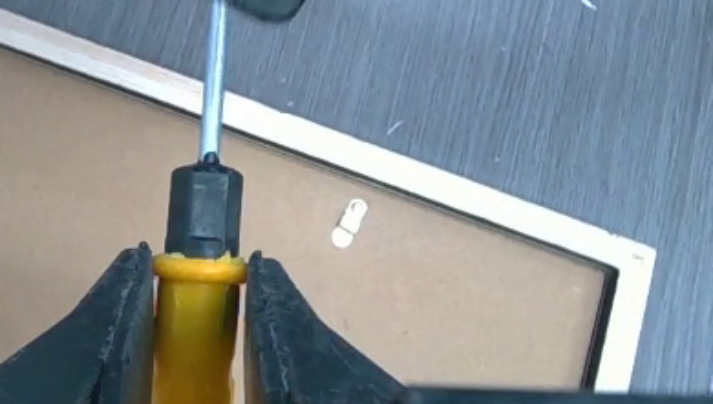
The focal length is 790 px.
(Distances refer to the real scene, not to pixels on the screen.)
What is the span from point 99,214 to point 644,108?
270 mm

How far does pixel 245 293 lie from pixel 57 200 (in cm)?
21.8

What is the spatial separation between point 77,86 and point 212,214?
220 millimetres

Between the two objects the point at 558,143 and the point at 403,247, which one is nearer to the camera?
the point at 403,247

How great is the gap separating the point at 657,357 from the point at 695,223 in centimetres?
6.9

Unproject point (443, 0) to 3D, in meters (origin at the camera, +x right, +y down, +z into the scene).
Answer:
(0.041, -0.099, 0.400)

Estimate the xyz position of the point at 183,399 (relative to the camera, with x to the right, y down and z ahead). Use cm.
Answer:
(-1.8, 2.0, 7.9)

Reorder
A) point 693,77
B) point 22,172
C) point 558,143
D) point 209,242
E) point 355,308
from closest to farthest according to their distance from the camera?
point 209,242 < point 22,172 < point 355,308 < point 558,143 < point 693,77

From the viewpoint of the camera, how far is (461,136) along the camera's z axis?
15.34 inches

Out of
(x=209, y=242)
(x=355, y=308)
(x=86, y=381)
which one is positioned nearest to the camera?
(x=86, y=381)

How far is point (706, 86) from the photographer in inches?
16.98

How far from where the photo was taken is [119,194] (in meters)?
0.329

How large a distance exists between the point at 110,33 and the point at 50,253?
10.6cm

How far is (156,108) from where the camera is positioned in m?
0.340

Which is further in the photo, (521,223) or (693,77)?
(693,77)

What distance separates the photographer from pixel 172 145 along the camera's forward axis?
0.339 metres

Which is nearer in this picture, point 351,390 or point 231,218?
point 351,390

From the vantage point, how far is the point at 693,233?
0.414m

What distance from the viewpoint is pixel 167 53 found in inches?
14.01

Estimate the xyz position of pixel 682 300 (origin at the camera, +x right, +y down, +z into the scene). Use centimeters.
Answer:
(14.9, 4.6, 40.6)

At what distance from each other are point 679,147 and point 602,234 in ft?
0.249

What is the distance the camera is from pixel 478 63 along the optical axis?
1.309 ft

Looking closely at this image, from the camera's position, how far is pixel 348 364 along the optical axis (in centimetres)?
9.3
